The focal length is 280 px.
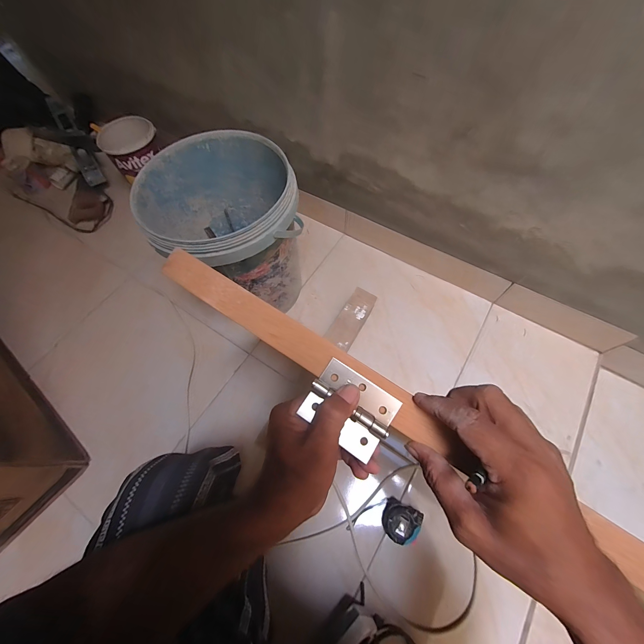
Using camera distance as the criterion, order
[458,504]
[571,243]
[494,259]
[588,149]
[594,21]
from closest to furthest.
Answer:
[458,504] → [594,21] → [588,149] → [571,243] → [494,259]

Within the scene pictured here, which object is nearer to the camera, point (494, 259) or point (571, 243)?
point (571, 243)

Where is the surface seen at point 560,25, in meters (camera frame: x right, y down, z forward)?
(0.319, -0.395, 0.377)

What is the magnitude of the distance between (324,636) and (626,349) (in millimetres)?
932

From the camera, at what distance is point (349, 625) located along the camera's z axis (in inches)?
19.26

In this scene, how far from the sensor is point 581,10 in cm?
35.8

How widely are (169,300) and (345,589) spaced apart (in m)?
0.829

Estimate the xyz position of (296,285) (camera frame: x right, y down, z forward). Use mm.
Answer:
(-70, -102, 790)

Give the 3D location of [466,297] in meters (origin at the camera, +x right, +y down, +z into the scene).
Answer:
(0.422, -0.072, 0.826)

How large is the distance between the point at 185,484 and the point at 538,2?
0.771 m

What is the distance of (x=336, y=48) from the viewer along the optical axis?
543 millimetres

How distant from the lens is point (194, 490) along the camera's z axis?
1.119ft

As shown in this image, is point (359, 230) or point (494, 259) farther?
point (359, 230)

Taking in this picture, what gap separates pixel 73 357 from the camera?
0.825 meters

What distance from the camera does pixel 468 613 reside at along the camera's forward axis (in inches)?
21.14

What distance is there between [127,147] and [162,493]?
40.27 inches

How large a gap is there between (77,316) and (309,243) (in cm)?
75.9

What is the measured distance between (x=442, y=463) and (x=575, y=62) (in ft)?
1.823

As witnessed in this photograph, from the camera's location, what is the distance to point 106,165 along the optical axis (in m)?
1.046

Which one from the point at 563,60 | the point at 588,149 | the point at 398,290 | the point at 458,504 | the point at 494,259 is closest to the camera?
the point at 458,504

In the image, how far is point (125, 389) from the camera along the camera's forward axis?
766 mm

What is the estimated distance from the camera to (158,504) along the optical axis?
324mm

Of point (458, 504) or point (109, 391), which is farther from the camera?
point (109, 391)
